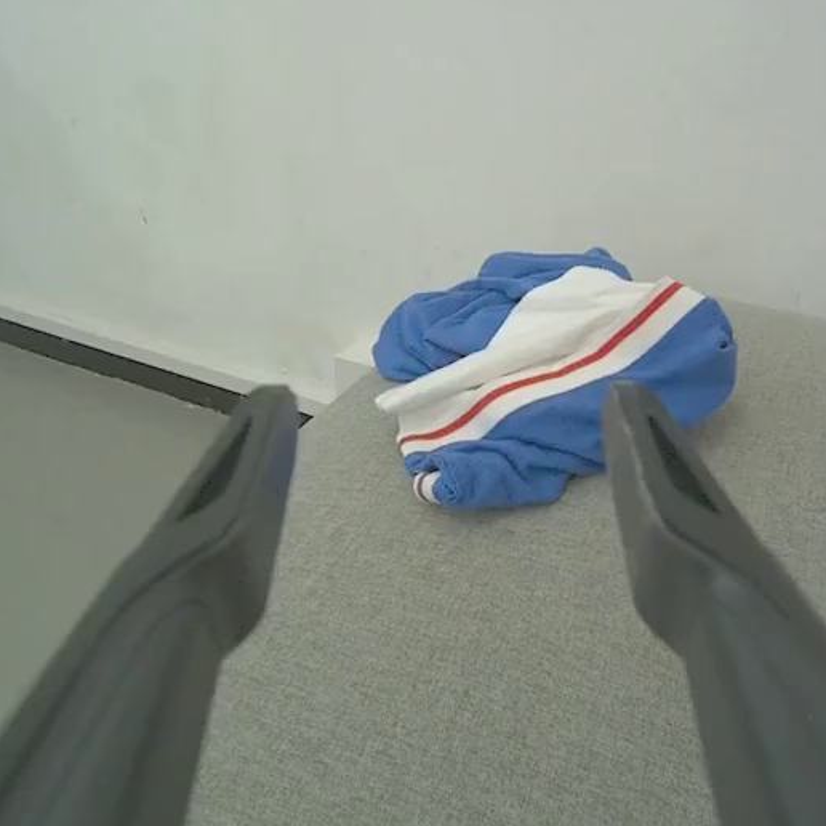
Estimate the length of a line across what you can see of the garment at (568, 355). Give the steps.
Physical size ≈ 15.4 cm
Endpoints: (398, 440), (696, 292)
Apparent size = √((696 - 398)² + (440 - 292)²) = 333 px
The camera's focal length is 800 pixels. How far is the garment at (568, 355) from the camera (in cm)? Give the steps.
Distance from the camera = focal length × physical size / apparent size = 800 × 15.4 / 333 = 37.0 cm
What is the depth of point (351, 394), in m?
0.46
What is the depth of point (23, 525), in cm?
88.4
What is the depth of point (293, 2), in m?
0.78
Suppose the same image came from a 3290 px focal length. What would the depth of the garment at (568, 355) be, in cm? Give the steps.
Distance from the camera = focal length × physical size / apparent size = 3290 × 15.4 / 333 = 152.2 cm
